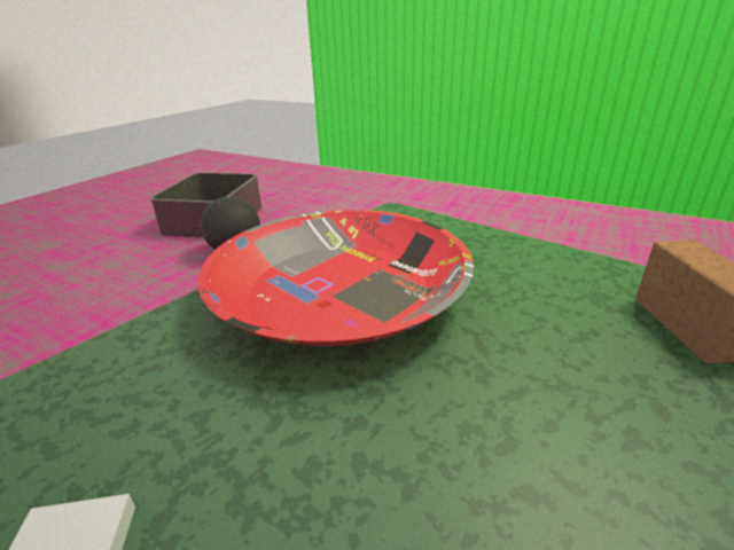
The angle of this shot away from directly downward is 61 degrees.
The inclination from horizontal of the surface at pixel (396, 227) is 44 degrees.
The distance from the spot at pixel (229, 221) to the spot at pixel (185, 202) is 6.3 centimetres.
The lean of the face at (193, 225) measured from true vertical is 0 degrees.
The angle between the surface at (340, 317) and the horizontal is 0 degrees.
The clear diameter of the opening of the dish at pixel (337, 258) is 14.1 centimetres.
